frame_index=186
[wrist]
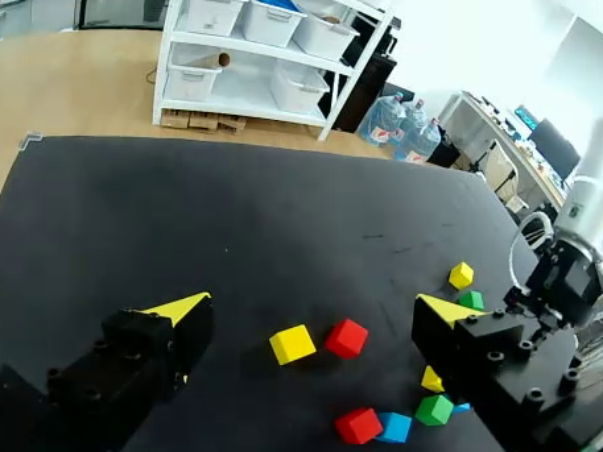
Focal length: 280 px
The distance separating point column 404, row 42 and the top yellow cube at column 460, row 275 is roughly 93.8 inches.
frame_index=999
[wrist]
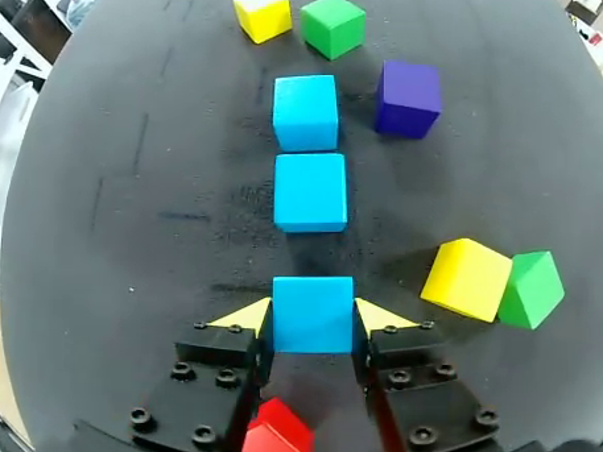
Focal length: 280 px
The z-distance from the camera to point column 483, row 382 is 4.7 inches.
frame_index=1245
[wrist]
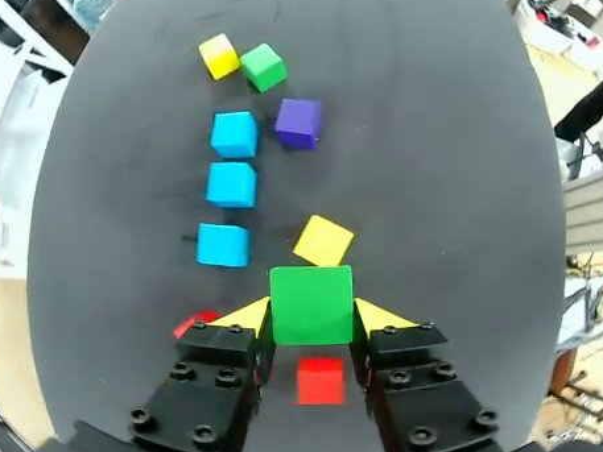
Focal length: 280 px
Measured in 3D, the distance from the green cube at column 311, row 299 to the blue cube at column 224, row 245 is 4.5 inches.
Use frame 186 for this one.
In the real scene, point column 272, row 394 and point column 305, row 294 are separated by 4.8 inches, point to point.
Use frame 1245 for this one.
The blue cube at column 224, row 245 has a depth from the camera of 7.9 inches.
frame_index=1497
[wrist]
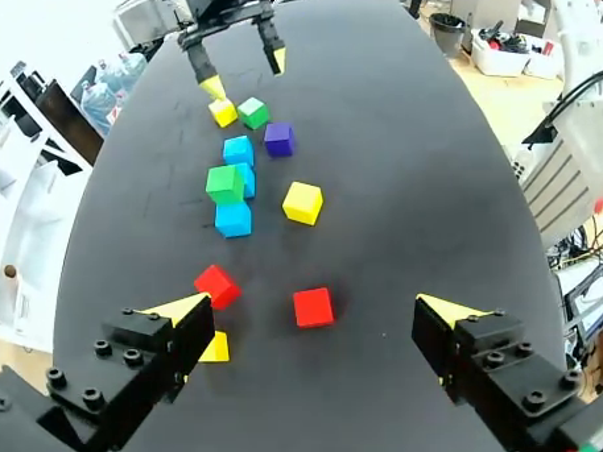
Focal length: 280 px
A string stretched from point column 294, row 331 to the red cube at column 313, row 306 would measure 1.6 inches.
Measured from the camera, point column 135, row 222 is 13.5 inches away.
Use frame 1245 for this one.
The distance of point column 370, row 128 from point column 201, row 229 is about 6.6 inches.
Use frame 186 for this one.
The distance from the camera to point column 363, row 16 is 58.7 inches.
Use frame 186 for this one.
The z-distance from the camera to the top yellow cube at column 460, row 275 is 15.8 inches.
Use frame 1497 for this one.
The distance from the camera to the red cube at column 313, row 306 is 9.1 inches.
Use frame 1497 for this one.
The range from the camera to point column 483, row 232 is 10.1 inches.
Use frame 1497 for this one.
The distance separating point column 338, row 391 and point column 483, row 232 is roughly 8.6 inches.
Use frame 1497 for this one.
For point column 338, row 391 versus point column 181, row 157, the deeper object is point column 181, row 157.
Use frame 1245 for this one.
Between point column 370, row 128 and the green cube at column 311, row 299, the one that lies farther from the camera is point column 370, row 128.
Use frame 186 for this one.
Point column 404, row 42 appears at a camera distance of 76.5 inches.
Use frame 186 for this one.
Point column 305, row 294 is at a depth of 12.3 inches.
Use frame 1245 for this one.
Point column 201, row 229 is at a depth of 7.9 inches.
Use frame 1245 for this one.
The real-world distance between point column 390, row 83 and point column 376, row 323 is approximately 9.2 inches.
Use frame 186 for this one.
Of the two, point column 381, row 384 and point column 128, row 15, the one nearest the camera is point column 381, row 384.
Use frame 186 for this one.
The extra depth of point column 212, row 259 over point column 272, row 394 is 2.5 inches.
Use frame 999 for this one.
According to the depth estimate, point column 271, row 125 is 6.1 inches from the camera.
